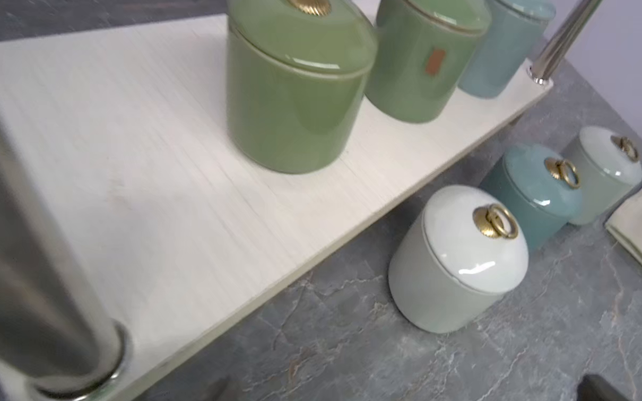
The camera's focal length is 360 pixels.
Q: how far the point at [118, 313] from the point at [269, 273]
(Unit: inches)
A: Straight line: 2.4 inches.
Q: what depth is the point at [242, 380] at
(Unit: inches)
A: Looks like 8.6 inches.
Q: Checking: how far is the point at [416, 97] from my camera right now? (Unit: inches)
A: Approximately 10.3 inches.
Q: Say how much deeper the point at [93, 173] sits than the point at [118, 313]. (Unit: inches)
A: 1.3 inches more distance.
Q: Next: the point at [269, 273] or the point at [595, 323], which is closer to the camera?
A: That would be the point at [269, 273].
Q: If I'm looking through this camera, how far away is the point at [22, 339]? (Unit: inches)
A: The depth is 4.3 inches.
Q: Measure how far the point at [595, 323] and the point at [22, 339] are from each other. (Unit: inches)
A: It comes to 14.7 inches.
